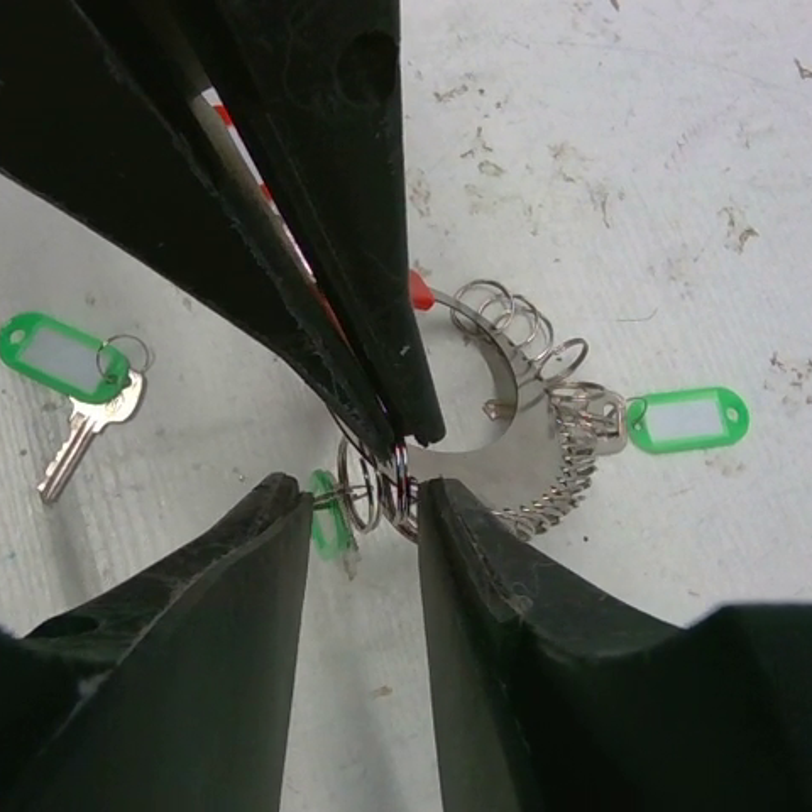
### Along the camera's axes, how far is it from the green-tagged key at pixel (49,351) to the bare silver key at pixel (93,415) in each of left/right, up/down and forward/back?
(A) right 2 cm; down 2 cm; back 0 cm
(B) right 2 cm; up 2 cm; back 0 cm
A

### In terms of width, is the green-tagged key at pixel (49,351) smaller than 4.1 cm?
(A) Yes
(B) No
A

